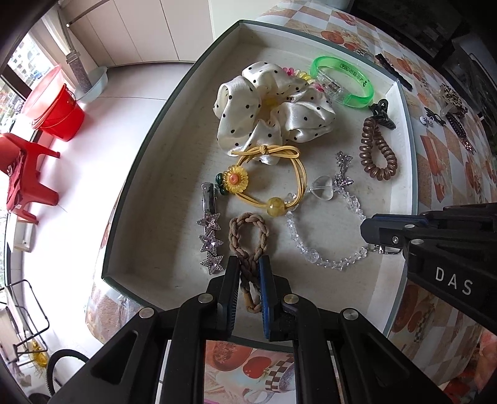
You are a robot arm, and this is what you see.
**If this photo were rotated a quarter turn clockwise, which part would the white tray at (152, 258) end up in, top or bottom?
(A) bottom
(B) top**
B

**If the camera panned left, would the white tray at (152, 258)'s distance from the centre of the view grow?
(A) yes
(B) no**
B

